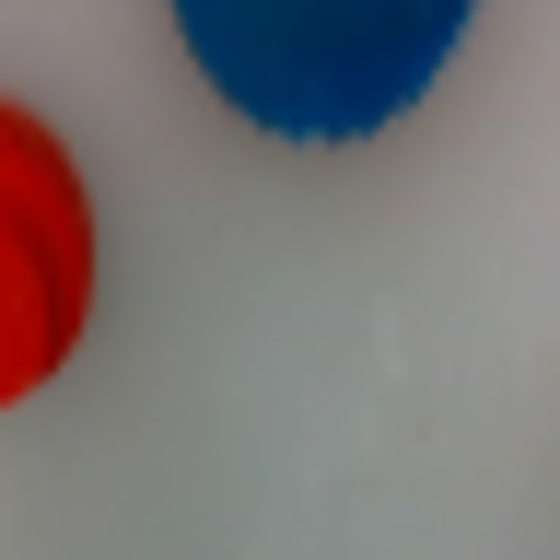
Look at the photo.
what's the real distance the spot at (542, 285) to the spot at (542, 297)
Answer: 0.4 centimeters
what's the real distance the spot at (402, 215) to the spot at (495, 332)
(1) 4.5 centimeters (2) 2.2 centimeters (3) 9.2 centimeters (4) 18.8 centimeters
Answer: 1
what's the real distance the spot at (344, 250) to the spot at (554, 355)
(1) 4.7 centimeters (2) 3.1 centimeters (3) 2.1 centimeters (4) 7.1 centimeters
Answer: 4
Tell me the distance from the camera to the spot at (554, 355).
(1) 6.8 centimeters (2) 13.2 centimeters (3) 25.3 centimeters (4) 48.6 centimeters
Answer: 3
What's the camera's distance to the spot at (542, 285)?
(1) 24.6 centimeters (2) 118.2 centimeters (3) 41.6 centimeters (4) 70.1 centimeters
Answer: 1
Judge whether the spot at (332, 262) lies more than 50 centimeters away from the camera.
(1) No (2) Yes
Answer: 1
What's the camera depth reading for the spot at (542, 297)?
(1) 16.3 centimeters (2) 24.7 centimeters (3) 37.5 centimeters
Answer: 2
